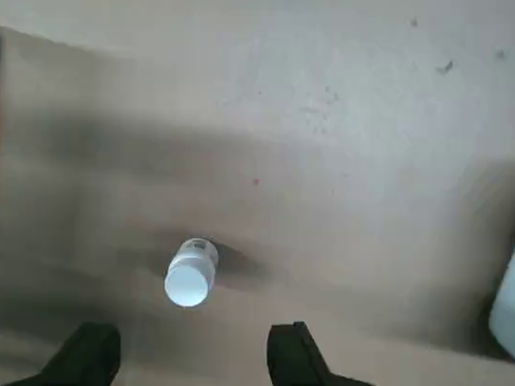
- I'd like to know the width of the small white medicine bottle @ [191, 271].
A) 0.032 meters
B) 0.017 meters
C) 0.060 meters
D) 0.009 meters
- A)
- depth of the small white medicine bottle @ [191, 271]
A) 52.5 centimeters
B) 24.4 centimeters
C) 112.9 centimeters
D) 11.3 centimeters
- B)
